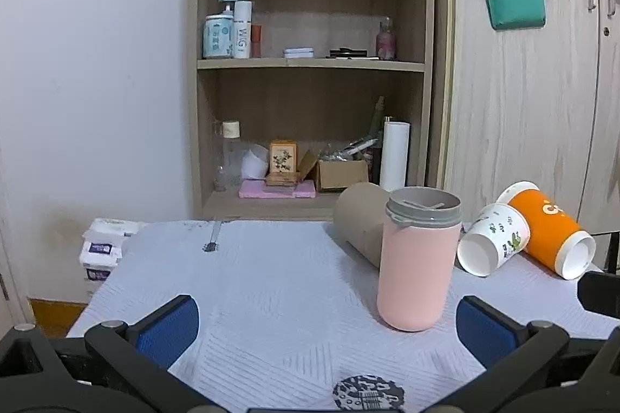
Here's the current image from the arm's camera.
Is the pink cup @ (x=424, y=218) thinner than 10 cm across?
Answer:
yes
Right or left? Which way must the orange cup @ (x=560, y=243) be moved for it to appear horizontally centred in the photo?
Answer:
left
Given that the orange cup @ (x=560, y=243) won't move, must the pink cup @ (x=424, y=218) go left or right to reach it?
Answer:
right
